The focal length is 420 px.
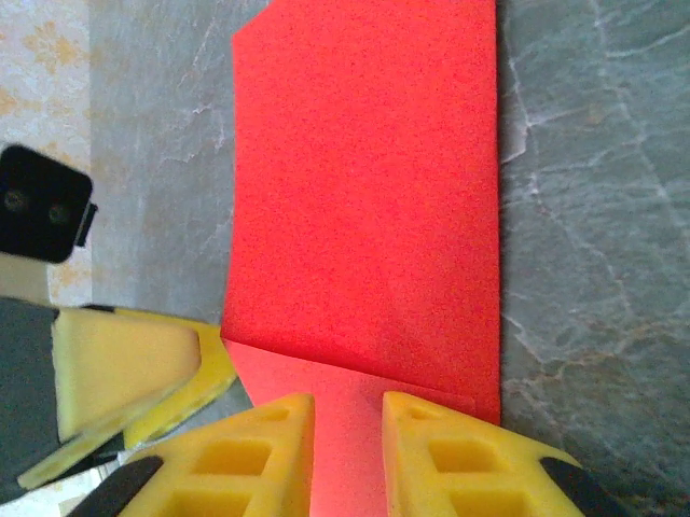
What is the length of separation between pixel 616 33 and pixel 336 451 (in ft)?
0.36

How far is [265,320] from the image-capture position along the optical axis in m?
0.14

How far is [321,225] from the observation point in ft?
0.39

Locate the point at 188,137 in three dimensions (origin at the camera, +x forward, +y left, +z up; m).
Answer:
(0.216, 0.083, 0.061)

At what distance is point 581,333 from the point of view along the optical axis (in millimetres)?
68

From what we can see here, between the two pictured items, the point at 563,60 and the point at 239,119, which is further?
the point at 239,119

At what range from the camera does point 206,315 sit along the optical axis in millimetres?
202

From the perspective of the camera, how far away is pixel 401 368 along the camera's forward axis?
0.10 metres

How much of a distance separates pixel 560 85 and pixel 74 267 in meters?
0.59

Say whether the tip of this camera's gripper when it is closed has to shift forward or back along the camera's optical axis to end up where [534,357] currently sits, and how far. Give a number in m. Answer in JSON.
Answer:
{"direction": "back", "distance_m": 0.019}

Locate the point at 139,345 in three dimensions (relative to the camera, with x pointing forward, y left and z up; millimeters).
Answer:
(124, 62, -27)

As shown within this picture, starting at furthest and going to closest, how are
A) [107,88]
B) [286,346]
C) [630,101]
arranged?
[107,88]
[286,346]
[630,101]

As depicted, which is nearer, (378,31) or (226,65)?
(378,31)

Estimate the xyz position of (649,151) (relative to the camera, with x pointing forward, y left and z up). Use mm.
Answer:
(60, -43, 15)

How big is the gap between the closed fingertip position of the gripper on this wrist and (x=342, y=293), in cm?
3.1

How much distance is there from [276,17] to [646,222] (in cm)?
12.5

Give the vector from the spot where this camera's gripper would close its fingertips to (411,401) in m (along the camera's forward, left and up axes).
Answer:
(-0.010, -0.012, 0.006)

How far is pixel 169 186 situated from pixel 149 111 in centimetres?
6.9

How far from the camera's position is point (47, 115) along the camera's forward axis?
1.654ft

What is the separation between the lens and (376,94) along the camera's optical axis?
0.10 m

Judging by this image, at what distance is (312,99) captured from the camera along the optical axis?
0.12 meters

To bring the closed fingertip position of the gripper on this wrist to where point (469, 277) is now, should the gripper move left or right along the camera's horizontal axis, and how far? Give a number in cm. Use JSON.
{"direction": "right", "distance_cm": 2.3}

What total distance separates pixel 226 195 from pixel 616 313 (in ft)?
0.50

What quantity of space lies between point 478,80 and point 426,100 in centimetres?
1.3

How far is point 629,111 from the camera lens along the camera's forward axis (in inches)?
2.45

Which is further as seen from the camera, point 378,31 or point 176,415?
point 176,415

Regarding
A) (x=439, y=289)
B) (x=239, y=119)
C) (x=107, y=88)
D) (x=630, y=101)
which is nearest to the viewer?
(x=630, y=101)
